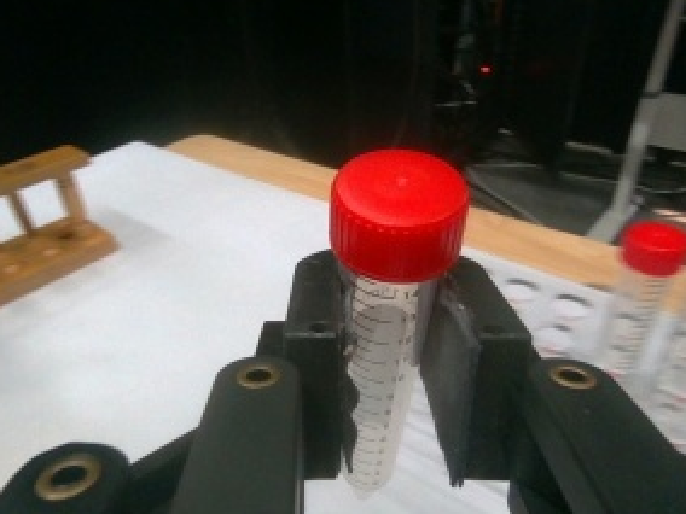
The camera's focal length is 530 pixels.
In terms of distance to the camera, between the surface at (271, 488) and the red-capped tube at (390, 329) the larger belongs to the red-capped tube at (390, 329).
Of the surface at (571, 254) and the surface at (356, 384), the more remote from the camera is the surface at (571, 254).
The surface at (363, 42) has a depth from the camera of 147.8 cm.
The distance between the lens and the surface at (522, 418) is 6.9 cm.
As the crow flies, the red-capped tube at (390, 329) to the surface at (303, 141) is 166.1 cm.
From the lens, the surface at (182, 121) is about 153.7 cm away.
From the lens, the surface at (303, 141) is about 168.8 cm away.
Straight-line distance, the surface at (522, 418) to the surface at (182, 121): 160.5 cm.
